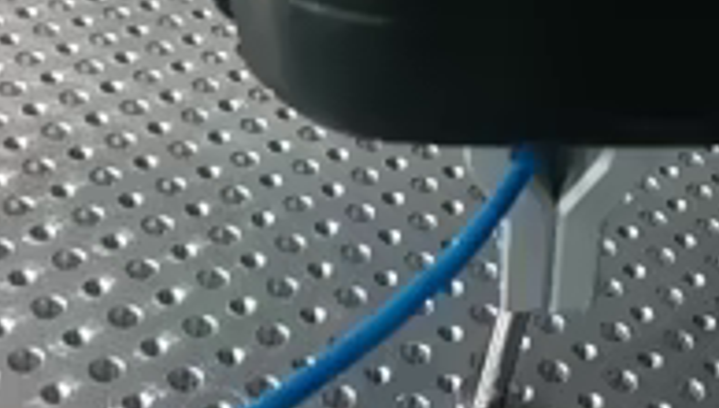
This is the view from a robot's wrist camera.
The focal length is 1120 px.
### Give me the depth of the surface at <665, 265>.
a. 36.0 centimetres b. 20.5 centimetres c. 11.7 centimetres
a. 36.0 centimetres

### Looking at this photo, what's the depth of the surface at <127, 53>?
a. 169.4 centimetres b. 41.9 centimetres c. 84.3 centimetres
b. 41.9 centimetres

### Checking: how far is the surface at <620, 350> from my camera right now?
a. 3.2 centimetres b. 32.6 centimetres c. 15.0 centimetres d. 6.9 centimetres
b. 32.6 centimetres

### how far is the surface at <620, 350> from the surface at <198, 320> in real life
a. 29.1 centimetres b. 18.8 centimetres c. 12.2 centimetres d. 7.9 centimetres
c. 12.2 centimetres

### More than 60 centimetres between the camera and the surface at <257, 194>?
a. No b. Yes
a. No

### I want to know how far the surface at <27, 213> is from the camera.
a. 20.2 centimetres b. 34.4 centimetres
b. 34.4 centimetres

